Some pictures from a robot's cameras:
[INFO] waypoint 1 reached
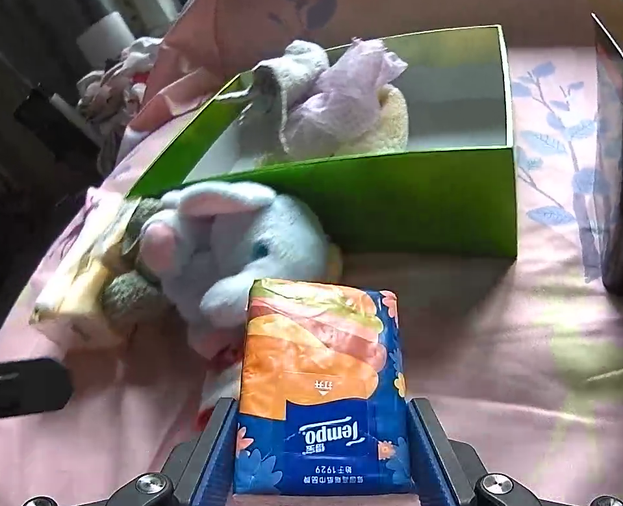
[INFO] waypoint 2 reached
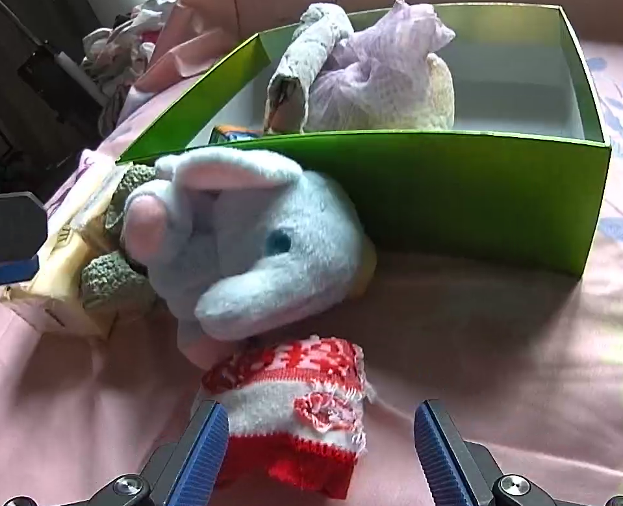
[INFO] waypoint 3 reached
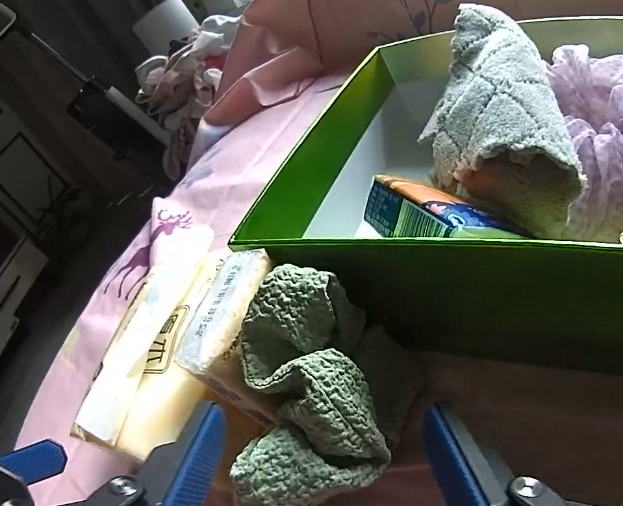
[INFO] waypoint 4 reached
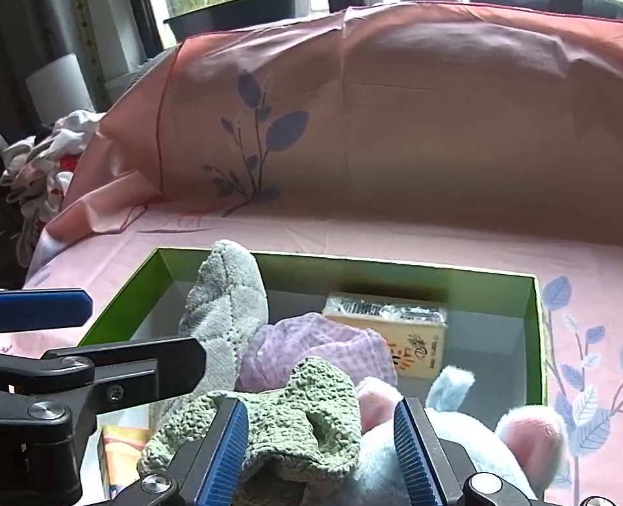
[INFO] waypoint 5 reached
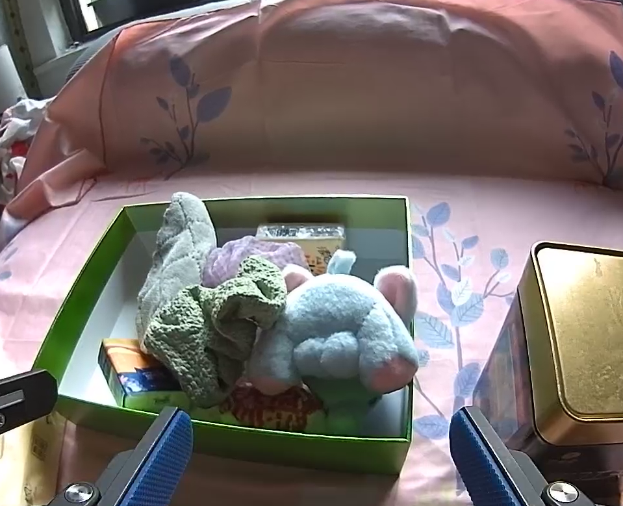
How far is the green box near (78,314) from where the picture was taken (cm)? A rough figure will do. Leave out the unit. 30
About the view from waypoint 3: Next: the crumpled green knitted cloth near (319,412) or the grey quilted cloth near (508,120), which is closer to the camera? crumpled green knitted cloth
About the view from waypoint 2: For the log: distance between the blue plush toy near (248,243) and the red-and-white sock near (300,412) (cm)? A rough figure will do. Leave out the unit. 7
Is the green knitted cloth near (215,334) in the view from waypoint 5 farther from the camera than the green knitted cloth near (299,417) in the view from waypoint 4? yes
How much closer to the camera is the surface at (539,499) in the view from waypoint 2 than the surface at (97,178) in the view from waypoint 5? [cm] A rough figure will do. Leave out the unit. 51
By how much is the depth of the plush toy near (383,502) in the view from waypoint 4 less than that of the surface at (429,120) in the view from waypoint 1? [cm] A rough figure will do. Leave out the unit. 23
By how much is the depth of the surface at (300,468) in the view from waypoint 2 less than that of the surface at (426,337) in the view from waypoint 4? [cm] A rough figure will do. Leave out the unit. 10
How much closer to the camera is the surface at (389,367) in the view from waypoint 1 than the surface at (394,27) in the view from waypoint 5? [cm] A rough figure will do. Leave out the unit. 34
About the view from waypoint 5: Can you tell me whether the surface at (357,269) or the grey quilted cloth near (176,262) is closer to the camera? grey quilted cloth near (176,262)
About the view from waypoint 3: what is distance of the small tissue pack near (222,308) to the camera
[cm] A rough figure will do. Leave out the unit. 14
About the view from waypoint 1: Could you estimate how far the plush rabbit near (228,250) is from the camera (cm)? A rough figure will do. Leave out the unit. 20
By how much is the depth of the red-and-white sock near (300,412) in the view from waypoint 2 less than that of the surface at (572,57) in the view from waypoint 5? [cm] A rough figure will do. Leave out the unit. 28
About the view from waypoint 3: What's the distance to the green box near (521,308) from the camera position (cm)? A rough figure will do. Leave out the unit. 12
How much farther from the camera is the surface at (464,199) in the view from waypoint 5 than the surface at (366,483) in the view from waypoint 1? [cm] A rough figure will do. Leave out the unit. 34
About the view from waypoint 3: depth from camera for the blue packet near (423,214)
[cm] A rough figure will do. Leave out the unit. 14
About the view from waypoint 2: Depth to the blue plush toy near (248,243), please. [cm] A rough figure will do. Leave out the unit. 15
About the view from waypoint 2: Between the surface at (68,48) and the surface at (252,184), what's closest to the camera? surface at (252,184)
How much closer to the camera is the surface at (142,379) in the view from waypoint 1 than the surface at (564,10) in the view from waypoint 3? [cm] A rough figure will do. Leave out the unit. 8
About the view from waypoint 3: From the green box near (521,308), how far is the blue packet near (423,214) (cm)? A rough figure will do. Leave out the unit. 5
